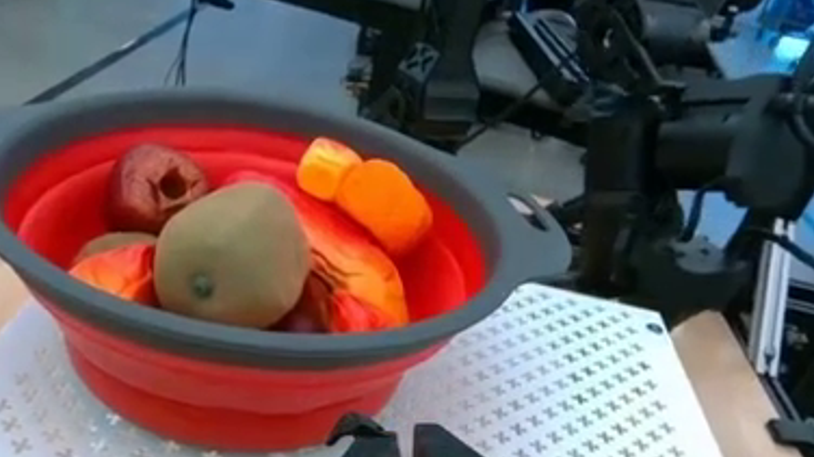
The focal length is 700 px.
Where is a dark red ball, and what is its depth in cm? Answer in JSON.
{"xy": [152, 183], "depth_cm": 27.4}
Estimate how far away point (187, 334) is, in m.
0.18
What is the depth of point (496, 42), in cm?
121.8
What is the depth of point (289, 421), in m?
0.24
